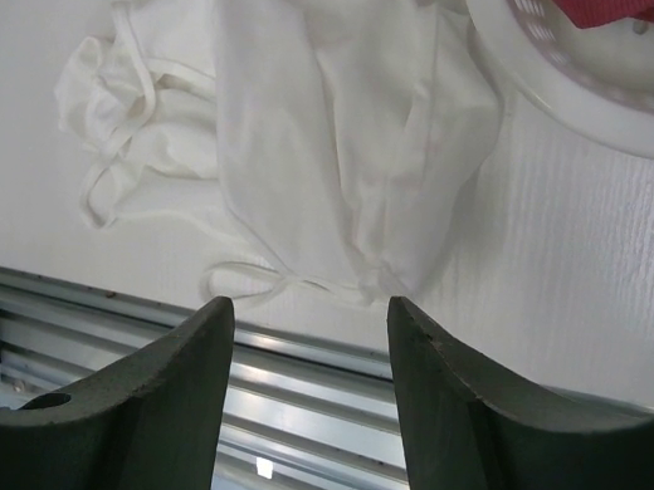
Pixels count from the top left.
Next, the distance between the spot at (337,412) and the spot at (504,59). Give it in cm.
about 22.4cm
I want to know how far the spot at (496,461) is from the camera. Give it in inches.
about 2.4in
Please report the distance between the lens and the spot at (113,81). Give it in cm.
about 27.6cm
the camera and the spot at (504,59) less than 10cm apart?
no
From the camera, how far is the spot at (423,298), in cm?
about 26.3cm
